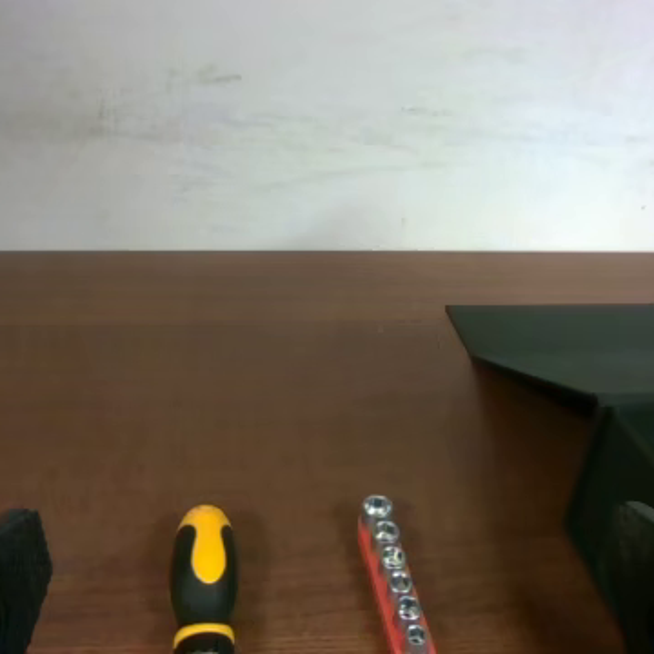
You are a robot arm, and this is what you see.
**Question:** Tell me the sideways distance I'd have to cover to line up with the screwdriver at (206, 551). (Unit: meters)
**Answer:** left: 0.054 m

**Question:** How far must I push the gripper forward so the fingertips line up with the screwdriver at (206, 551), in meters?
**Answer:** about 0.117 m

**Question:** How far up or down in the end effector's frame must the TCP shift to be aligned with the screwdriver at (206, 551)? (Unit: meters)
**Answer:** down: 0.128 m

